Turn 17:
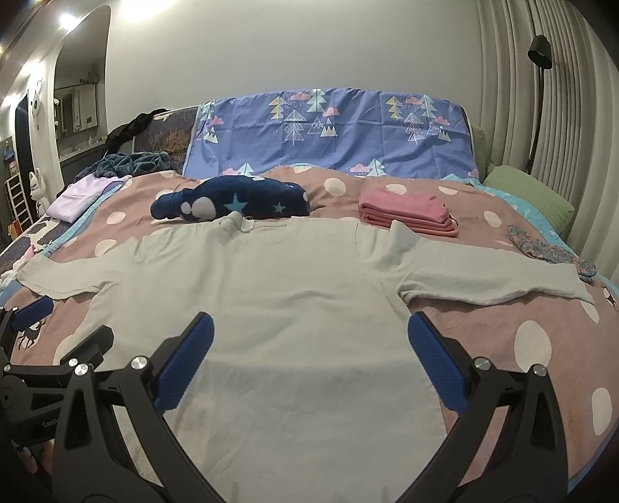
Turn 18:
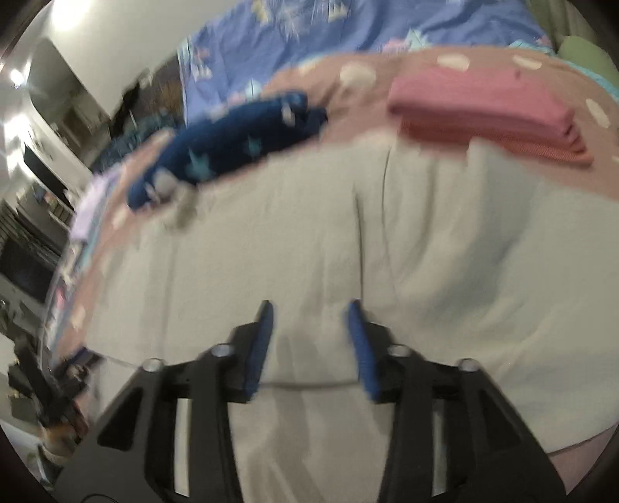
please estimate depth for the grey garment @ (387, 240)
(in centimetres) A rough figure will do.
approx. 13 centimetres

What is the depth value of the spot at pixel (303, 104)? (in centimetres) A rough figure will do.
approx. 34 centimetres

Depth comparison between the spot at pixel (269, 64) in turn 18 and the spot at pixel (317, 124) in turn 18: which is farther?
the spot at pixel (269, 64) in turn 18

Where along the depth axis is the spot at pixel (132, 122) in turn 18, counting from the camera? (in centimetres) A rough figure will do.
approx. 93 centimetres

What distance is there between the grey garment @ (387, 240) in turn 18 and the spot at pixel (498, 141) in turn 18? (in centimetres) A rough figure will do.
approx. 13 centimetres

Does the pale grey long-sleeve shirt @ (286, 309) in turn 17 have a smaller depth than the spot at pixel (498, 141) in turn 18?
no

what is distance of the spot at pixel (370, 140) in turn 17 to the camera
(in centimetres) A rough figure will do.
approx. 102 centimetres

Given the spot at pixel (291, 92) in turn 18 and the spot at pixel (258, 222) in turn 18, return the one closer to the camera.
the spot at pixel (258, 222) in turn 18

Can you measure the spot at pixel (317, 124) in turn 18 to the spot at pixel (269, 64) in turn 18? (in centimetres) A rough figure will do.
approx. 61 centimetres

